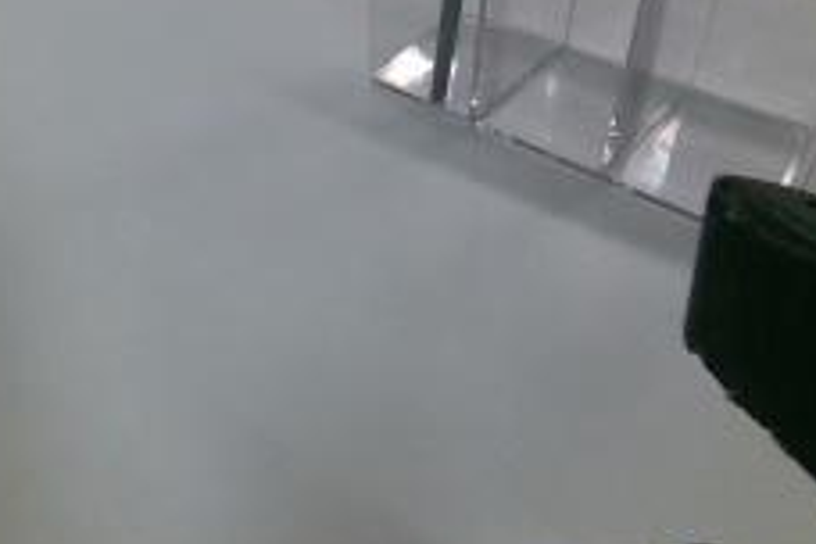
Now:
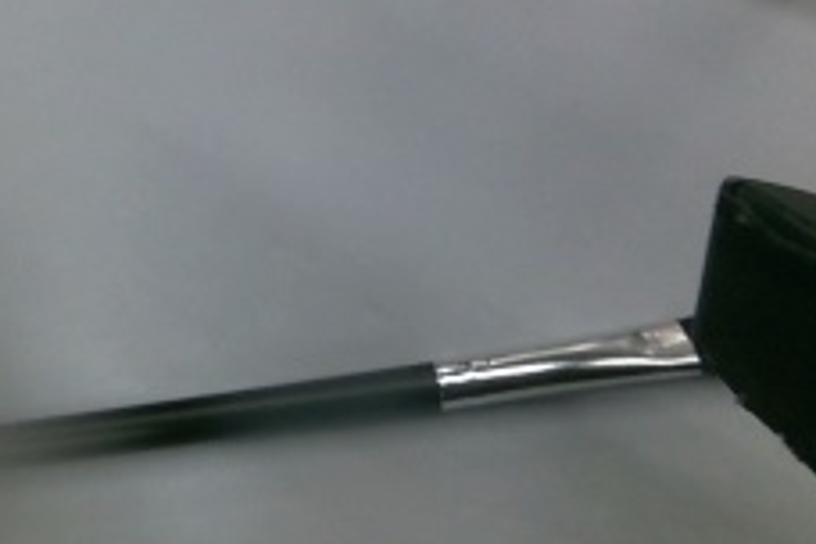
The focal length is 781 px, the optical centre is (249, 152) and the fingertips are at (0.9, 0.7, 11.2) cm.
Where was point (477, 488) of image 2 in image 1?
out of view
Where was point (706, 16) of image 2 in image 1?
[673, 292]
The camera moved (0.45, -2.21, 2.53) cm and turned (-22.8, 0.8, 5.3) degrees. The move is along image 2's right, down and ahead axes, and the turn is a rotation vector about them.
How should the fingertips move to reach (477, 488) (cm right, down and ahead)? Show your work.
Same point in image 1: out of view, so can't triangulate
Depth by eye ≈ 11.8 cm
Right of the camera = (x − centre x) × depth / focal length = (477 − 249) × 11.8 / 781 = 3.4 cm
Down from the camera = (y − centre y) × depth / focal length = (488 − 152) × 11.8 / 781 = 5.1 cm
Offset = (right, down, depth) − fingertips = (3.4, 5.1, 11.8) − (0.9, 0.7, 11.2) = (2.5, 4.4, 0.6) cm
Between the fingers? no
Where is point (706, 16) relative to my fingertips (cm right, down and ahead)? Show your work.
Same point in image 1: (673, 292)
Lens distortion: small
With the camera's turn undone = (673, 292) rotated by (22.8, -0.8, -5.3) degrees = (663, -63)
Disparity in y = -63 − 16 = -79 px
Pixels from centre = -63 − 152 = -215 px
Depth = (focal length × move down − pixels from centre × move ahead) / disparity = (781 × (-2.21) − (-215) × 2.53) / (-79) = (-1726.01 − (-543.95)) / (-79) = -1182.06 / (-79) = 15.0 cm
Right of the camera = (x − centre x) × depth / focal length = (706 − 249) × 15.0 / 781 = 8.8 cm
Down from the camera = (y − centre y) × depth / focal length = (16 − 152) × 15.0 / 781 = -2.6 cm
Offset = (right, down, depth) − fingertips = (8.8, -2.6, 15.0) − (0.9, 0.7, 11.2) = (7.9, -3.3, 3.8) cm
Between the fingers? no
